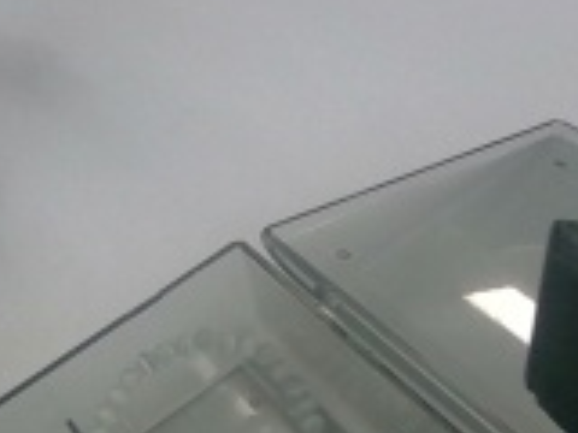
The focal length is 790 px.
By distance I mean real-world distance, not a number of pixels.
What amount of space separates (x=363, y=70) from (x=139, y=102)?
92mm

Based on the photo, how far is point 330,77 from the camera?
31.9cm

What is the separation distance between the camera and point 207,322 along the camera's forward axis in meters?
0.20

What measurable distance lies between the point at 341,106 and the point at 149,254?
0.311 feet

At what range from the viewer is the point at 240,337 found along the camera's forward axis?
0.755 ft

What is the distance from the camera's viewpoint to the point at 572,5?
327 mm

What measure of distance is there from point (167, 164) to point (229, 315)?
105 millimetres

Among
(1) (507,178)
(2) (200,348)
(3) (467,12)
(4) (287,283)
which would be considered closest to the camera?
(4) (287,283)

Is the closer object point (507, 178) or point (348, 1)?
point (507, 178)

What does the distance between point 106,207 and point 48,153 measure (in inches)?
1.83

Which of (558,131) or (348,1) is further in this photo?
(348,1)

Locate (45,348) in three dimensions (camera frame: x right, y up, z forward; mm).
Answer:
(-77, -42, 240)

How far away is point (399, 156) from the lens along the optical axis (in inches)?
11.05

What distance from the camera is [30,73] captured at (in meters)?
0.35

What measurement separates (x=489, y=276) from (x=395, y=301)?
28 millimetres

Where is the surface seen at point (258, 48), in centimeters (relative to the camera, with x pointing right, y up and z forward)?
(-1.4, 7.1, 34.0)

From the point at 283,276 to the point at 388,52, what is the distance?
16.0 centimetres

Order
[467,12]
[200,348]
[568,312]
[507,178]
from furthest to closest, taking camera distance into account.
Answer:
1. [467,12]
2. [507,178]
3. [200,348]
4. [568,312]

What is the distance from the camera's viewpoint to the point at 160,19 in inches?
14.62

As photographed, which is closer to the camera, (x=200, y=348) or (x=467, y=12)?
(x=200, y=348)

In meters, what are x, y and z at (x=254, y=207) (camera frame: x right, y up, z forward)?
(-0.013, 0.003, 0.273)

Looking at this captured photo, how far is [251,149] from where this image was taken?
29.5 centimetres

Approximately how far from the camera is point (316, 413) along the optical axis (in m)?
0.21
